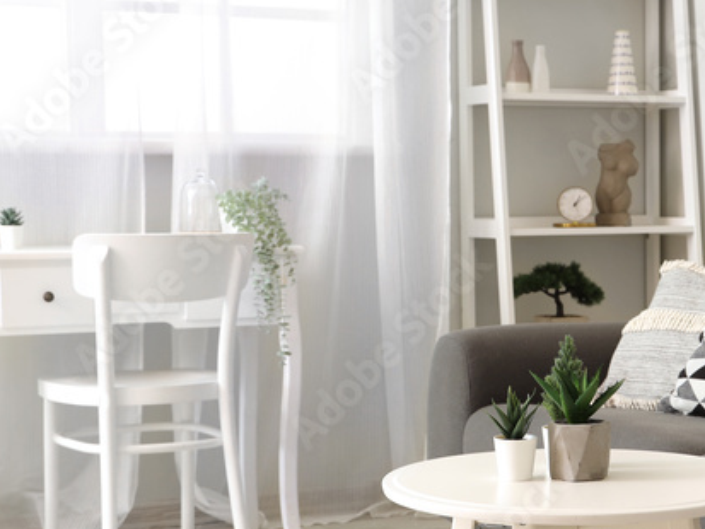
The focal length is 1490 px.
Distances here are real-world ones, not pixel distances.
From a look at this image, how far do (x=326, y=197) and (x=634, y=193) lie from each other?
1.11 meters

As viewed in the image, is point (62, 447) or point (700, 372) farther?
point (62, 447)

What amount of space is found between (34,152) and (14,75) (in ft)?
0.67

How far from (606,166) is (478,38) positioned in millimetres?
559

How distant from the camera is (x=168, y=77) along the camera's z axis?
422 cm

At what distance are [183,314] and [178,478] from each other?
2.16 ft

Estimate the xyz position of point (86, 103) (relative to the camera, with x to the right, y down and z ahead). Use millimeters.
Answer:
(-700, -426, 4120)

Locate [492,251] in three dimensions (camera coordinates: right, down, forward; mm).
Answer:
(437, -41, 4648)

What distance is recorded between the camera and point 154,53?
166 inches

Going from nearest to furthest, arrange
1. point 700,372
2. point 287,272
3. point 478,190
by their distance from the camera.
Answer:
point 700,372 < point 287,272 < point 478,190

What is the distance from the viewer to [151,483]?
433 centimetres

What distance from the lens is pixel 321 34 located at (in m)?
4.39

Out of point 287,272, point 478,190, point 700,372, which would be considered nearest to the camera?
point 700,372

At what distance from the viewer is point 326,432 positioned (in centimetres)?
440

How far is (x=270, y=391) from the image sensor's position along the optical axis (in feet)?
14.6

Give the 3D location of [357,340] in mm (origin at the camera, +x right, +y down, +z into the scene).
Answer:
(16, 225, 4425)

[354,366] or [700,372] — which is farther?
[354,366]

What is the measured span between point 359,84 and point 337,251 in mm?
491

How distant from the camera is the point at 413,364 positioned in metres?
4.44

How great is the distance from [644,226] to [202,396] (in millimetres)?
1591

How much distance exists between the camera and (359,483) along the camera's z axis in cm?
441

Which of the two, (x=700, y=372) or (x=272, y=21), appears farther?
(x=272, y=21)

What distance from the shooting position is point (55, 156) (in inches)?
161
